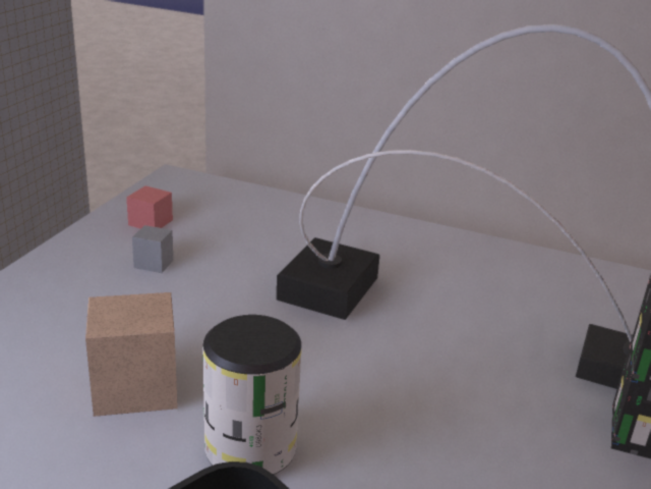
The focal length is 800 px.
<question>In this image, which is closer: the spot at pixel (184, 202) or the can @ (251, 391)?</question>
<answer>the can @ (251, 391)</answer>
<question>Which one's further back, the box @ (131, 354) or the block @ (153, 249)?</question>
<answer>the block</answer>
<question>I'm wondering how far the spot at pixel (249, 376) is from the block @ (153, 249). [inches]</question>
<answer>13.6 in</answer>
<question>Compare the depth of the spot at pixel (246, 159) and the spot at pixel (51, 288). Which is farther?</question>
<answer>the spot at pixel (246, 159)</answer>
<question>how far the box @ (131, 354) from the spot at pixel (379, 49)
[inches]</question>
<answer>24.8 in</answer>
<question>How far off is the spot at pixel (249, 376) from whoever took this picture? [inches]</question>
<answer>22.6 in</answer>
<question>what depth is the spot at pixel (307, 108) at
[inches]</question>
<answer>47.1 in</answer>
